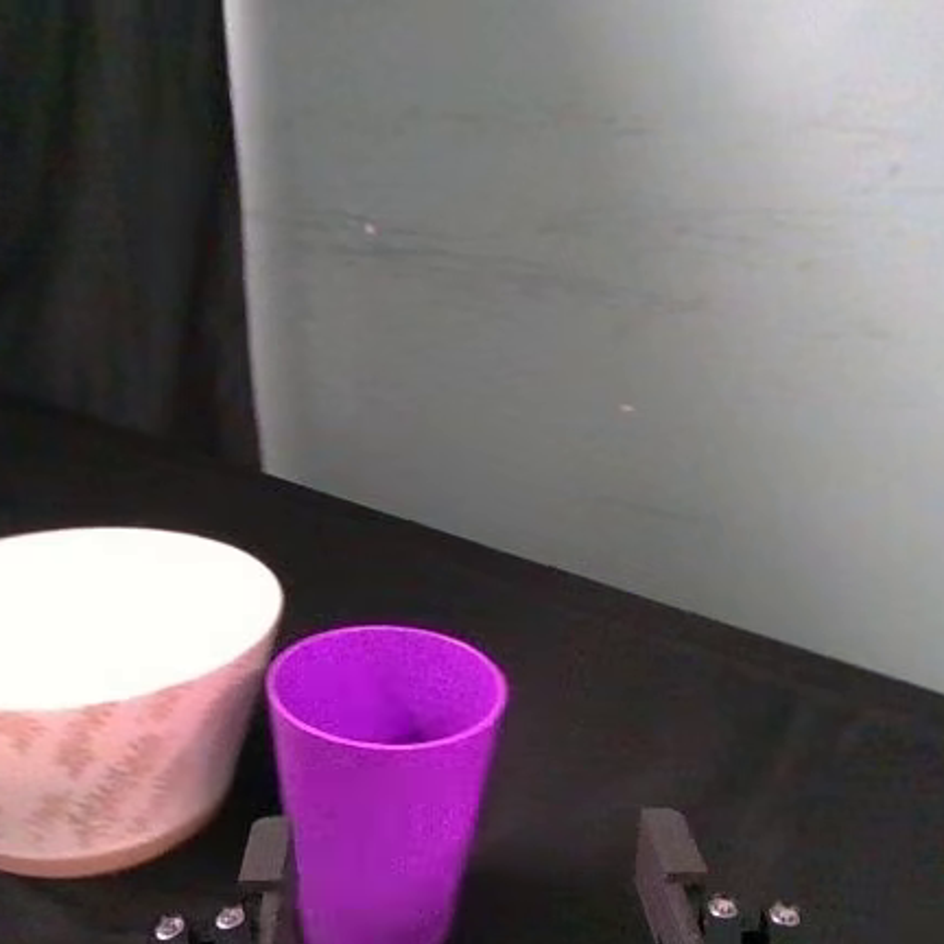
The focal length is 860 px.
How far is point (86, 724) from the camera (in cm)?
22.7
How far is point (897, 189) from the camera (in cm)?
61.0
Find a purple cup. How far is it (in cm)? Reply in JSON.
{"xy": [387, 711], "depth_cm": 27.6}
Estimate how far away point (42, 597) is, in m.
0.328
